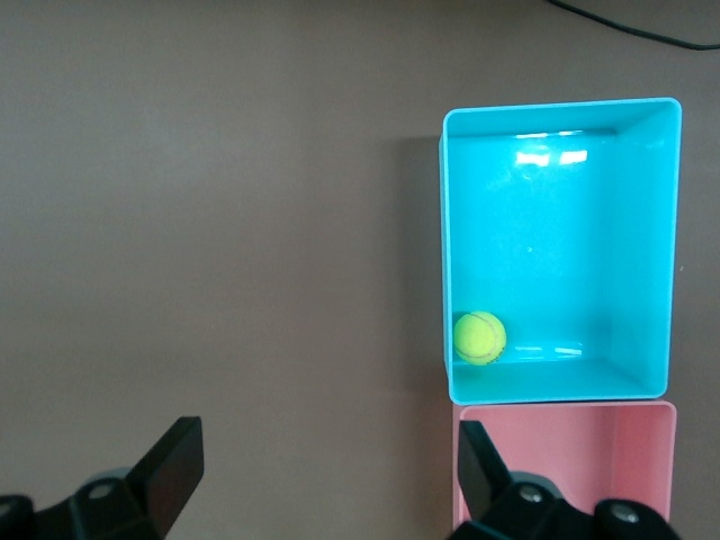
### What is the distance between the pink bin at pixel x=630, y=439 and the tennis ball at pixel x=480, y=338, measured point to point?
Roughly 24.9 cm.

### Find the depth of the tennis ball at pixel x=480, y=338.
Roughly 51.6 cm.

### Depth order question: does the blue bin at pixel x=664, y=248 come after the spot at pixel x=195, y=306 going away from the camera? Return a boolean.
False

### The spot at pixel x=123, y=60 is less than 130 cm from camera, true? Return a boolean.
True

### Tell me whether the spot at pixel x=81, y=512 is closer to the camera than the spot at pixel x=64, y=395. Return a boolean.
True

